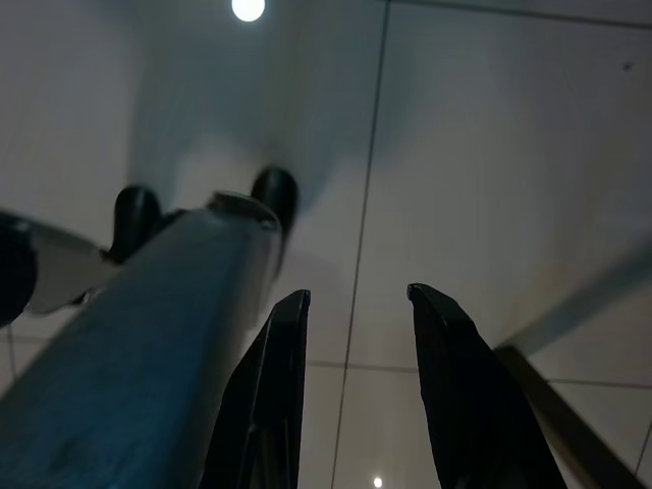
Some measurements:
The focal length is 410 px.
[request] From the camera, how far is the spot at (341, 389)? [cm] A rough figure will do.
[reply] 70cm
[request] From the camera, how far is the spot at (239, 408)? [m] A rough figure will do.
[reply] 0.07m
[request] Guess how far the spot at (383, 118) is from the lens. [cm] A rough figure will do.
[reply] 58cm
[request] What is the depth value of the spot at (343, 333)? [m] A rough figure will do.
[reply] 0.67m
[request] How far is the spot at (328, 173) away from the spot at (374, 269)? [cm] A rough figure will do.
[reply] 16cm
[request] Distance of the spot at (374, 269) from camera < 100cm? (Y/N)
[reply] Y
